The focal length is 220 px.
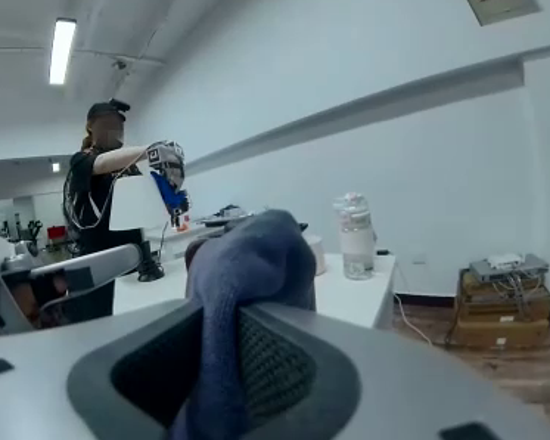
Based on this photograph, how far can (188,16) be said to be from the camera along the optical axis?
6.154 feet

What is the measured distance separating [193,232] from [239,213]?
2.075 ft

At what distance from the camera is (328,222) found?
6.429 ft

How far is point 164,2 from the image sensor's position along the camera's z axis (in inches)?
64.57

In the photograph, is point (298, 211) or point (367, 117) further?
point (298, 211)

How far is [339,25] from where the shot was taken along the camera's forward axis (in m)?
1.319

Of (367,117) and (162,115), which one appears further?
(162,115)

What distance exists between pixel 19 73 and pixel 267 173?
13.707 ft

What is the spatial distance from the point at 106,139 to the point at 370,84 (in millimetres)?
1651

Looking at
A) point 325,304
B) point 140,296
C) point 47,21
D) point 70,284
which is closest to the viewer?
point 70,284

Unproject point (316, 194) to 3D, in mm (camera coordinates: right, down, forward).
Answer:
(360, -218, 1959)

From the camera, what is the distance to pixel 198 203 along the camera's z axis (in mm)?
2943

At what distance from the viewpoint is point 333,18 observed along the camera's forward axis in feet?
4.314

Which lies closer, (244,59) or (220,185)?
(244,59)

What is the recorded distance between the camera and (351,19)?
4.134 feet

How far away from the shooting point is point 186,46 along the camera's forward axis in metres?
2.217

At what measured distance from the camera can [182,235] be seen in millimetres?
1779

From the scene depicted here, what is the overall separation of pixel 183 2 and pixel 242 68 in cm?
115.9

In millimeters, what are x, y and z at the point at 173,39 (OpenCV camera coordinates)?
(-1240, -2427, 2170)

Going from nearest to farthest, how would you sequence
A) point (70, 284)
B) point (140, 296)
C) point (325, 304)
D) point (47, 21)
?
point (70, 284) < point (325, 304) < point (140, 296) < point (47, 21)

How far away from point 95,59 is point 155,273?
139.87 inches

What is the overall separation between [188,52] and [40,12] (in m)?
2.003

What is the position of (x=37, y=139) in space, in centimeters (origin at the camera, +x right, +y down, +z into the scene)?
(-402.2, -130.9, 226.9)
